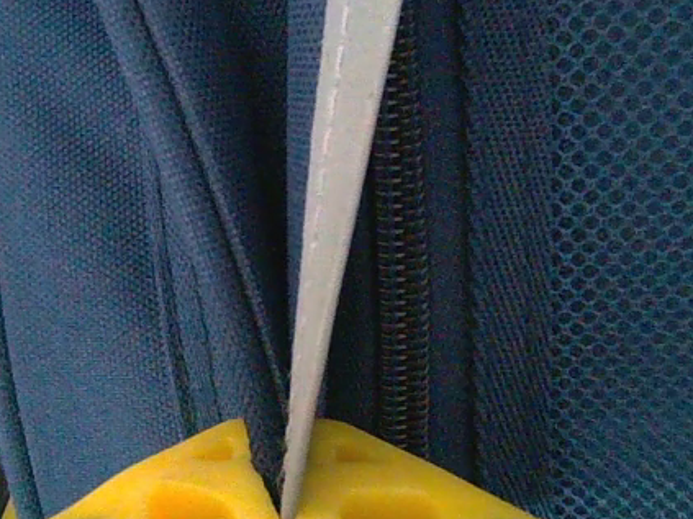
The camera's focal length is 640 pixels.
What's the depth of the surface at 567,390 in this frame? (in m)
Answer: 0.102
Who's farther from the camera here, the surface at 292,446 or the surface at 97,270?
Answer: surface at 97,270
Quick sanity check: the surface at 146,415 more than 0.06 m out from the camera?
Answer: yes
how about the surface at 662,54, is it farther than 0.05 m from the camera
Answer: yes
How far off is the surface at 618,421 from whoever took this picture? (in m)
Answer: 0.103
